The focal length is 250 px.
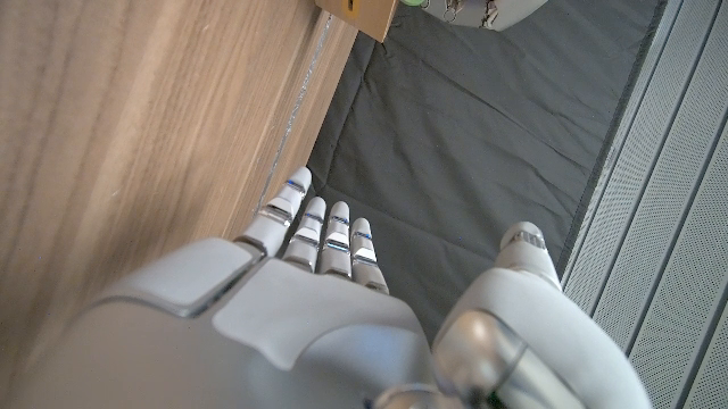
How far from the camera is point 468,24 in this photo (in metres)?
0.309

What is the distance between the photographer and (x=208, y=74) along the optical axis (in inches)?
6.63

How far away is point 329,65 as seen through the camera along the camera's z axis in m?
0.458

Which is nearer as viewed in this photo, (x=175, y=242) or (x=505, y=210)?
(x=175, y=242)

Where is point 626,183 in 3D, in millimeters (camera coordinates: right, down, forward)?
(1436, -155, 1409)

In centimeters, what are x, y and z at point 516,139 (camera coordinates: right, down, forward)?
(44.5, -20.6, 75.8)

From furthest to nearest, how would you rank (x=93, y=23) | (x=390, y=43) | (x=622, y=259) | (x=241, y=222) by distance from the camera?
1. (x=622, y=259)
2. (x=390, y=43)
3. (x=241, y=222)
4. (x=93, y=23)

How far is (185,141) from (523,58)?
0.911 m

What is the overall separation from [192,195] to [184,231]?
0.030 m

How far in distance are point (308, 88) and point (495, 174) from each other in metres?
0.598

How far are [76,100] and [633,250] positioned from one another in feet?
6.207

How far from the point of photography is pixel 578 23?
2.552 feet

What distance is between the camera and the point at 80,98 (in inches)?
4.00

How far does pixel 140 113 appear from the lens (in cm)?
13.0

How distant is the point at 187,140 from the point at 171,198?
4.0 cm

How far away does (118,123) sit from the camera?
12.1 centimetres

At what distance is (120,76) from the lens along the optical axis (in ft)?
0.372

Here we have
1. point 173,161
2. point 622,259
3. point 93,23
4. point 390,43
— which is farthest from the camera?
point 622,259

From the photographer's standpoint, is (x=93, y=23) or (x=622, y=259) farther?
(x=622, y=259)

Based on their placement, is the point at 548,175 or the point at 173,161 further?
the point at 548,175

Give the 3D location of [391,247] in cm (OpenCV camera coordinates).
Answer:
(6.6, 8.8, 71.7)

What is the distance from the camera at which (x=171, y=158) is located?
0.538ft

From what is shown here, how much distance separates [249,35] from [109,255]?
0.168 metres
